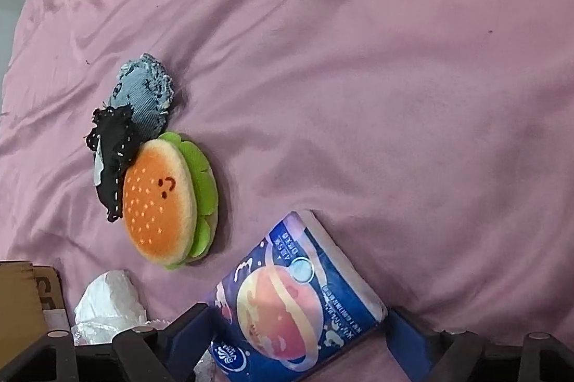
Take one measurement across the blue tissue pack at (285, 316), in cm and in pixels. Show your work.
True size ≈ 4.7 cm
Edges: (241, 259), (323, 363)
Size in the image = √((323 - 241)² + (363 - 259)²) = 132 px
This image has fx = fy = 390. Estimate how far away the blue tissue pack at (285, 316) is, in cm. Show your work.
Depth = focal length · true size / size in the image = 390 · 4.7 / 132 = 13.9 cm
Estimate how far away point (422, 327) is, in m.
0.11
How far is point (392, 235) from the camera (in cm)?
13.6
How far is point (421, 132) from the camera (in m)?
0.13
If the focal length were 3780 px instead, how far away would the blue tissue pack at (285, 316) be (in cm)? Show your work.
Depth = focal length · true size / size in the image = 3780 · 4.7 / 132 = 134.6 cm
